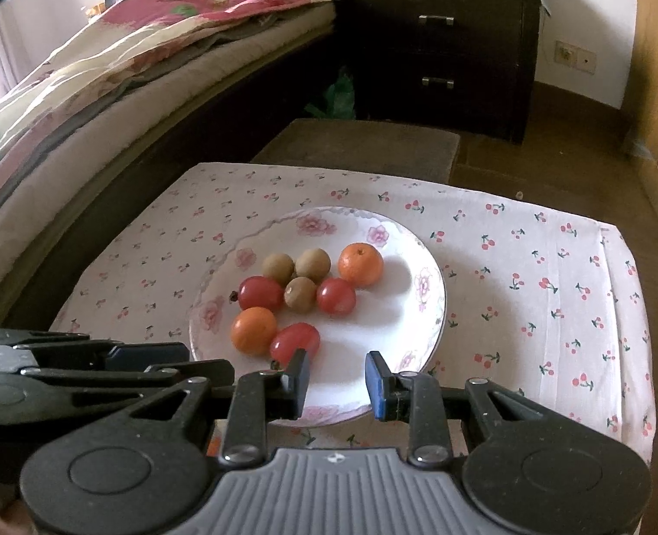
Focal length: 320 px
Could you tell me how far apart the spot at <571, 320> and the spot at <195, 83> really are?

About 57.9 cm apart.

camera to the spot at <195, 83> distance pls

The camera is 42.9 cm from the spot at <195, 83>.

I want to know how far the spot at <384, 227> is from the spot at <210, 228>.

They're about 19.9 cm apart.

